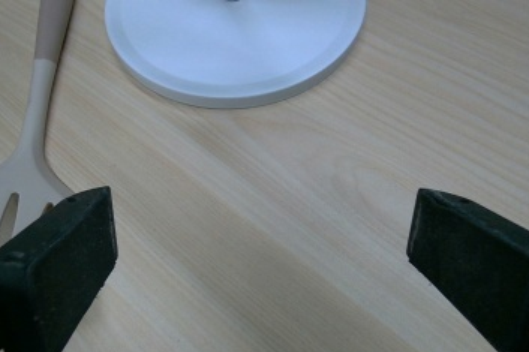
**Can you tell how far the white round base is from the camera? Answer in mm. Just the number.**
239

